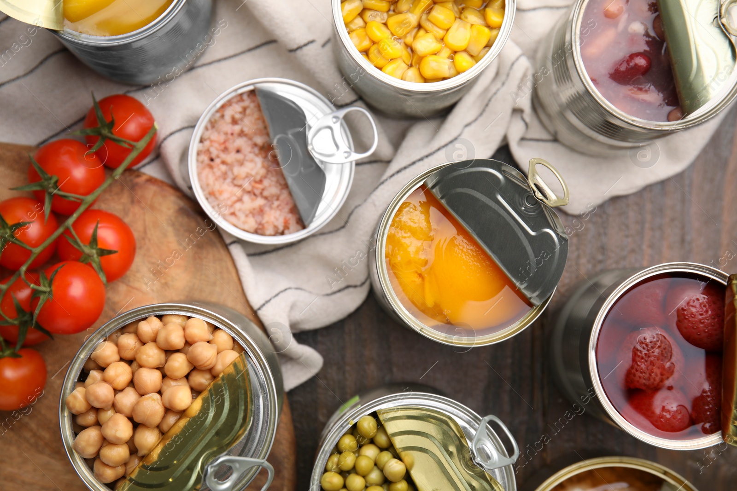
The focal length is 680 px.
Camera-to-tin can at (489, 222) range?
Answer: Around 0.302 metres
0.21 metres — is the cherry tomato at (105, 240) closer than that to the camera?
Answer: No
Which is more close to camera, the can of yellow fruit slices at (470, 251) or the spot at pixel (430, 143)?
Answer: The can of yellow fruit slices at (470, 251)
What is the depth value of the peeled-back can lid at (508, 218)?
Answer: Around 0.302 metres
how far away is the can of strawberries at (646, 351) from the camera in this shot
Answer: Around 0.313 metres
